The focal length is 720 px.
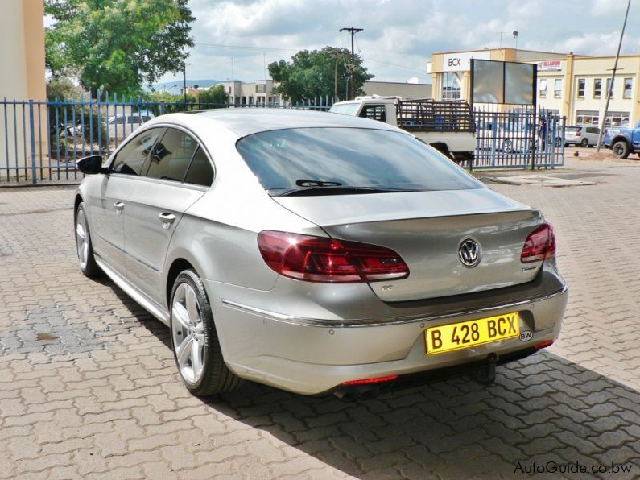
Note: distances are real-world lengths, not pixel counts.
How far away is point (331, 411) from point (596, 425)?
4.49ft

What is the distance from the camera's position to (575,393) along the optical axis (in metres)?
4.15

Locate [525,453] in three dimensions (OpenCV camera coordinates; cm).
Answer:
(96, 100, 339)

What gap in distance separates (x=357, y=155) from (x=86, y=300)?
10.2 ft

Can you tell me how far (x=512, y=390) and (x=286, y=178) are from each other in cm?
182

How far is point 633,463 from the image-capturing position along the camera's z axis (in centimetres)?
330

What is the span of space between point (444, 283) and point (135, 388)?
6.33 feet

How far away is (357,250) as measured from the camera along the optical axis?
10.3 ft

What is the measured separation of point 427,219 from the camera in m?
3.30

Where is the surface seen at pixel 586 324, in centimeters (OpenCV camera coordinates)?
(207, 65, 562)

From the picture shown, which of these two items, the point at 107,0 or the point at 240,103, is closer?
the point at 240,103

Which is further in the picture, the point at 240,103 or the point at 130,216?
the point at 240,103

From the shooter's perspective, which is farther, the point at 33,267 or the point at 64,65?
the point at 64,65

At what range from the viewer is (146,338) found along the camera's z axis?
5041 mm

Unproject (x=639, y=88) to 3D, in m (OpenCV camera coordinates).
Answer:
(29.54, -13.95, 66.84)

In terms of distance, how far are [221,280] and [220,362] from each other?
1.51 feet

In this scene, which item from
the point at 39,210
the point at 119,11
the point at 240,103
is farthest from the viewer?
the point at 119,11

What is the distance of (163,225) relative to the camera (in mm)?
4184

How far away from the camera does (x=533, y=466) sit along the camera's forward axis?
326cm

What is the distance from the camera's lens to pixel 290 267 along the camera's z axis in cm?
317

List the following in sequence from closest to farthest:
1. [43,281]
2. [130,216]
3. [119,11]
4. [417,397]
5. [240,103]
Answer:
[417,397], [130,216], [43,281], [240,103], [119,11]

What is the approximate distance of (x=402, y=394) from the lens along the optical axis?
4.13 m

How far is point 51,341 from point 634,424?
145 inches
